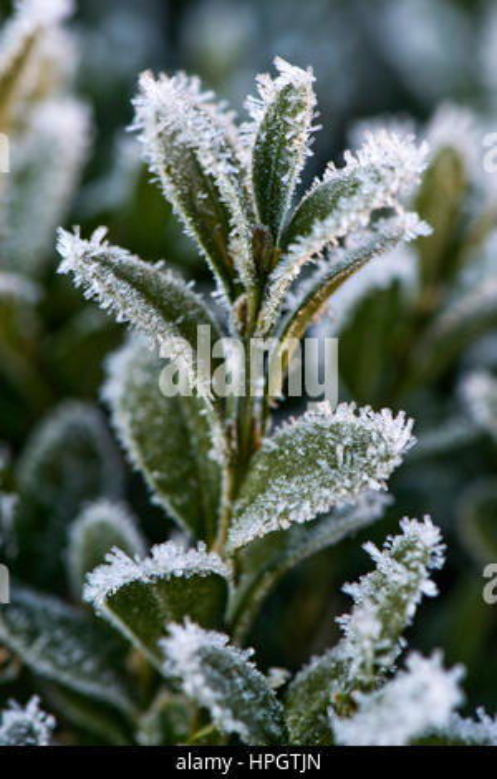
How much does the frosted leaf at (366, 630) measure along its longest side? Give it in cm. 2
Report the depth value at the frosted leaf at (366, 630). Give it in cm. 10
